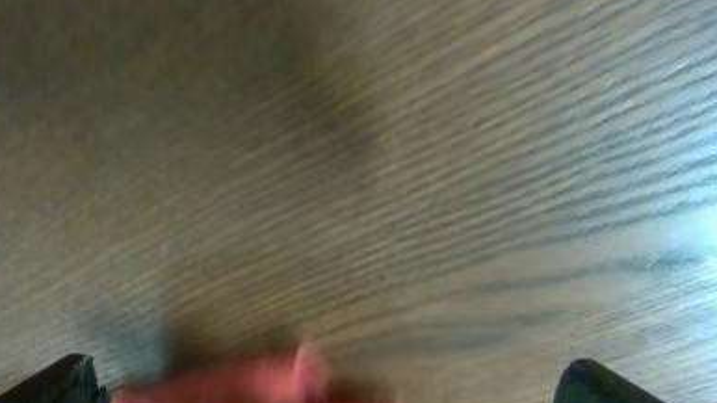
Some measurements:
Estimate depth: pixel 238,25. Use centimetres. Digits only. 13.4
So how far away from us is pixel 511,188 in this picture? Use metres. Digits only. 0.141
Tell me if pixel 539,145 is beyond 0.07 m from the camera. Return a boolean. true
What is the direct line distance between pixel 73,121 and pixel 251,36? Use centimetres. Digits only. 5.4
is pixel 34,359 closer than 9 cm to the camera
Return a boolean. false
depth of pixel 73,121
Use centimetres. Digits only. 14.9
